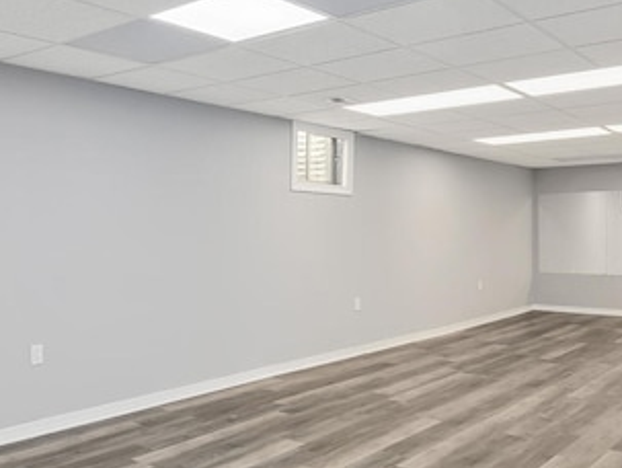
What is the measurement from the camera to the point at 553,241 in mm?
11299

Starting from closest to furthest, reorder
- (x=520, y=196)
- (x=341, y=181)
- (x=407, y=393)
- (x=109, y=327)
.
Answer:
(x=109, y=327), (x=407, y=393), (x=341, y=181), (x=520, y=196)

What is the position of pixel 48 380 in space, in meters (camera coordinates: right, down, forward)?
(-1.76, 0.98, 4.35)

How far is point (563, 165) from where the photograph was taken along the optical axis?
10735 mm

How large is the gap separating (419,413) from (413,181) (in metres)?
3.67

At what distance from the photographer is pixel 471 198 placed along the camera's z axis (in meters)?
9.38

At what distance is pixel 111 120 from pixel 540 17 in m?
2.89

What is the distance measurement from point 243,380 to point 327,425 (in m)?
1.36

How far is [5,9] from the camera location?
307cm

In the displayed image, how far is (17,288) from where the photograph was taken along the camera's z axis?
13.7 feet

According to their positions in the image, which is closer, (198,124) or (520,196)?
(198,124)

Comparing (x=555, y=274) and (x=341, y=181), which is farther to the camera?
(x=555, y=274)

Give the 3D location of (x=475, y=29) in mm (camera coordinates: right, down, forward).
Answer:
(839, -1054, 3549)

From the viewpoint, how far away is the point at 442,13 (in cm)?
329

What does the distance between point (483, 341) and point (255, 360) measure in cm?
342

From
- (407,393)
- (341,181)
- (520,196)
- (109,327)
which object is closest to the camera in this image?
(109,327)

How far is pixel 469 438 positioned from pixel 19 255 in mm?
3137

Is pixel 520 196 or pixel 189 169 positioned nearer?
pixel 189 169

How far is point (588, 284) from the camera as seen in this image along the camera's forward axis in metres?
11.0

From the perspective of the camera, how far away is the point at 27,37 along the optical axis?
353 centimetres

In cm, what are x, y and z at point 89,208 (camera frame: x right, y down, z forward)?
(-156, -18, 458)

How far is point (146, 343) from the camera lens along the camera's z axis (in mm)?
4972

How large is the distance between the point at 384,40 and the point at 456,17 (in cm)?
48
